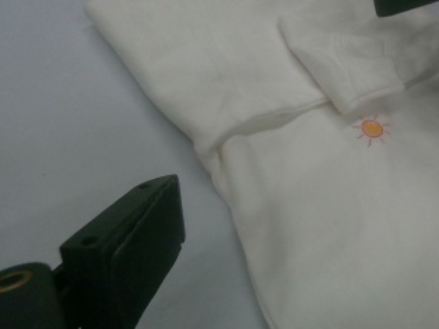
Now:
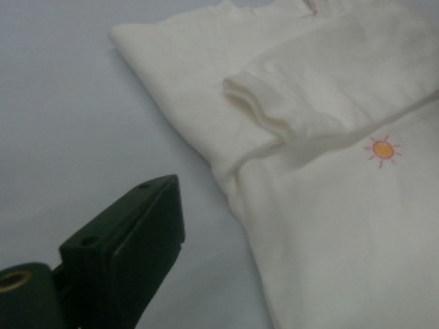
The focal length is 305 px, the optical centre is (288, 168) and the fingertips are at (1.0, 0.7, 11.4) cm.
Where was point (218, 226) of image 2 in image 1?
[201, 204]
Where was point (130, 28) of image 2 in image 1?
[108, 3]
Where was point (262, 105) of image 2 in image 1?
[247, 80]
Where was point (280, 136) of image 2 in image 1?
[265, 111]
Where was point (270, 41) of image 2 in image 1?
[256, 17]
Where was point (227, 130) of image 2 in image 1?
[209, 105]
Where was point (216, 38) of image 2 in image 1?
[199, 13]
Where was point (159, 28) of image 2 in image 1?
[138, 3]
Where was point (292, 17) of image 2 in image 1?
out of view
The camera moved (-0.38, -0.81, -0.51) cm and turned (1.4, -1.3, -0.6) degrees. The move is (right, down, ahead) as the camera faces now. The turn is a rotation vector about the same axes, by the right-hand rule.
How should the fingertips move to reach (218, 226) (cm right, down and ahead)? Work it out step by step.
Same point in image 1: (201, 204)
Lens distortion: small
Corrected for the turn = (201, 204) rotated by (-1.4, 1.3, 0.6) degrees = (208, 210)
Parallax in y = 210 − 226 = -16 px
Pixels from centre = 210 − 168 = 42 px
Depth = (focal length × move down − pixels from centre × move ahead) ÷ parallax = (305 × (-0.81) − 42 × (-0.51)) ÷ (-16) = (-247.05 − (-21.42)) ÷ (-16) = -225.63 ÷ (-16) = 14.1 cm
Right of the camera = (x − centre x) × depth ÷ focal length = (218 − 288) × 14.1 ÷ 305 = -3.2 cm
Down from the camera = (y − centre y) × depth ÷ focal length = (226 − 168) × 14.1 ÷ 305 = 2.7 cm
From the fingertips = (right, down, depth) − fingertips = (-3.2, 2.7, 14.1) − (1.0, 0.7, 11.4) = (-4.2, 2.0, 2.7) cm
Between the fingers? no
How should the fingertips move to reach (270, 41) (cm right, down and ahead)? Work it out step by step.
Same point in image 1: (256, 17)
Lens distortion: small
Corrected for the turn = (256, 17) rotated by (-1.4, 1.3, 0.6) degrees = (265, 26)
Parallax in y = 26 − 41 = -15 px
Pixels from centre = 26 − 168 = -142 px
Depth = (focal length × move down − pixels from centre × move ahead) ÷ parallax = (305 × (-0.81) − (-142) × (-0.51)) ÷ (-15) = (-247.05 − 72.42) ÷ (-15) = -319.47 ÷ (-15) = 21.3 cm
Right of the camera = (x − centre x) × depth ÷ focal length = (270 − 288) × 21.3 ÷ 305 = -1.3 cm
Down from the camera = (y − centre y) × depth ÷ focal length = (41 − 168) × 21.3 ÷ 305 = -8.9 cm
From the fingertips = (right, down, depth) − fingertips = (-1.3, -8.9, 21.3) − (1.0, 0.7, 11.4) = (-2.3, -9.6, 9.9) cm
Between the fingers? no
